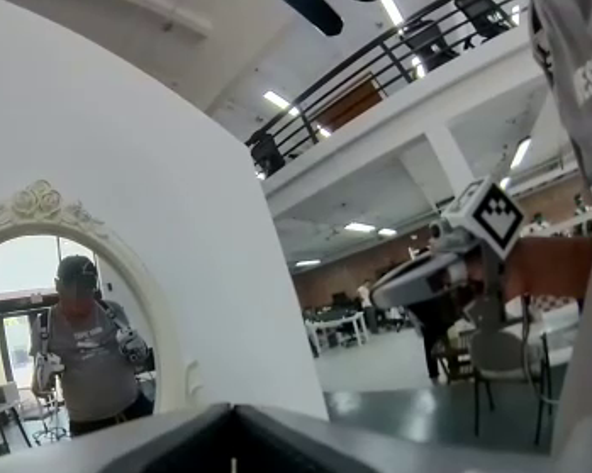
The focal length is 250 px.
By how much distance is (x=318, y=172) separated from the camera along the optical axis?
124.43 inches

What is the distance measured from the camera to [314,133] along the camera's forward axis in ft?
11.050

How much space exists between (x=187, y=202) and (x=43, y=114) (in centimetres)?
50.8

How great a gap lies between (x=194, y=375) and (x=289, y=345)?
49.0cm

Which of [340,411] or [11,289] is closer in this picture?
[11,289]

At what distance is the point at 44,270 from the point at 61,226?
0.337ft

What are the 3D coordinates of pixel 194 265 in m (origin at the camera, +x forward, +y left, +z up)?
(0.700, 0.294, -0.081)

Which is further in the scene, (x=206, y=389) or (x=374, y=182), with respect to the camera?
(x=374, y=182)

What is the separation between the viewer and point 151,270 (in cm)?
57.1

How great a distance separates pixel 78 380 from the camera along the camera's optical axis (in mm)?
343

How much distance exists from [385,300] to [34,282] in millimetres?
624

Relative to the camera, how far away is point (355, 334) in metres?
5.783

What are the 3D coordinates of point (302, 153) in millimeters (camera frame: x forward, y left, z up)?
(3391, -110, 1087)

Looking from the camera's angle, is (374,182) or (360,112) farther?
(374,182)

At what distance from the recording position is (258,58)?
3783 mm

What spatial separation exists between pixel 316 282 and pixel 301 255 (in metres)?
0.916

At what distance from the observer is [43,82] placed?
0.479 metres

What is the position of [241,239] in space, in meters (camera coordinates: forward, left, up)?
(0.953, 0.202, -0.010)

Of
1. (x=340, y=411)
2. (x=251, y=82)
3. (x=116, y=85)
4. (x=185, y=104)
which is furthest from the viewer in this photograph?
(x=251, y=82)

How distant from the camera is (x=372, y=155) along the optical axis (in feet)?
9.254

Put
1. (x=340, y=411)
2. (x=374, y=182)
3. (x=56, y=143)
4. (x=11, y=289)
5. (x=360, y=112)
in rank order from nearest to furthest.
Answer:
(x=11, y=289)
(x=56, y=143)
(x=340, y=411)
(x=360, y=112)
(x=374, y=182)

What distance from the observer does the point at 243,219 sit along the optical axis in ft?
3.332

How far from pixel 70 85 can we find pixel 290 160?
3178 mm
